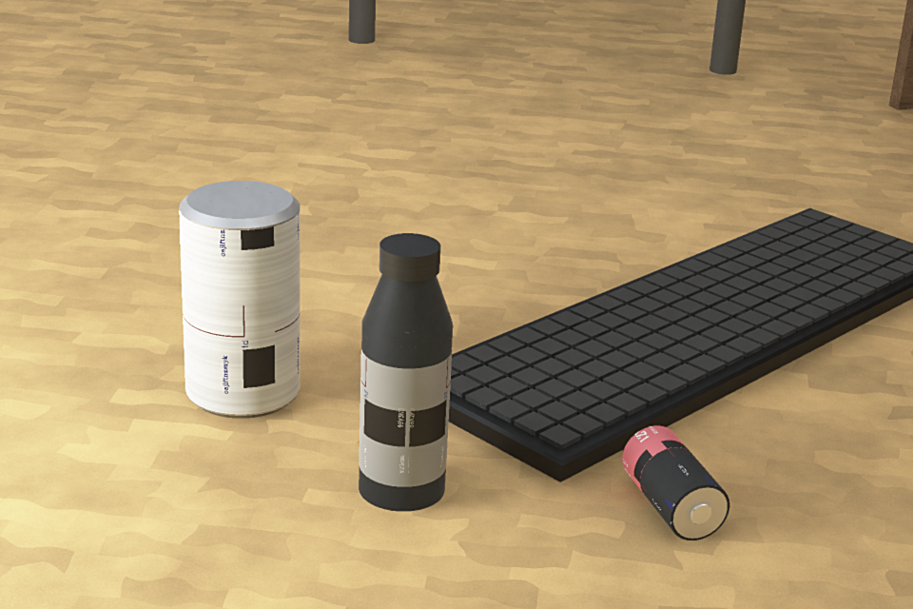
1. From the camera's point of view, how much farther is pixel (298,129) than the can seen at (241,297)?
0.500 meters.
2. From the camera's point of view, how much farther is the keyboard seen at (674,340) than the battery seen at (675,483)?
0.179 meters.
3. From the camera's point of view, how much farther is pixel (725,63) than the bottle seen at (405,379)?
0.790 meters.
4. From the camera's point of view, how much farther is pixel (484,227) than pixel (402,252)?
0.404 meters.
